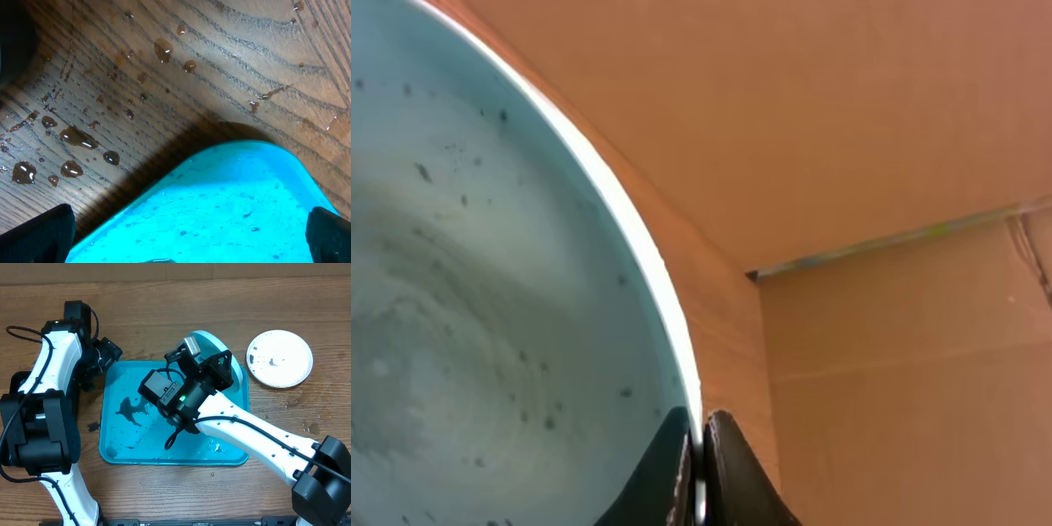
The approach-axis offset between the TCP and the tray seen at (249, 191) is 0.051 metres.
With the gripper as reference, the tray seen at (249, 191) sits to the right.
